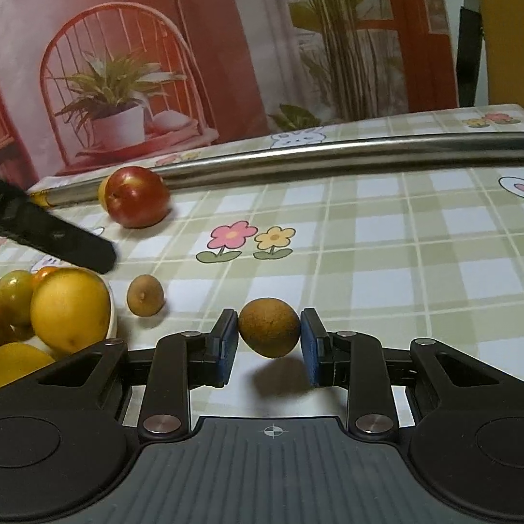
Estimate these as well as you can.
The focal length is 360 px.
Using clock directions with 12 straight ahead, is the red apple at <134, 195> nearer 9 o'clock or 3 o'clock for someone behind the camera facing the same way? 9 o'clock
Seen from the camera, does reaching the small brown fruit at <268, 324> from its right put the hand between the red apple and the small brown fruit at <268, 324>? No
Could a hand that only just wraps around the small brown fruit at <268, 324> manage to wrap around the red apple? No
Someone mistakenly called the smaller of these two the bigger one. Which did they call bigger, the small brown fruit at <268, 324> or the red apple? The small brown fruit
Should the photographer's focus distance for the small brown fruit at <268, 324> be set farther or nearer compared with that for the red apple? Nearer
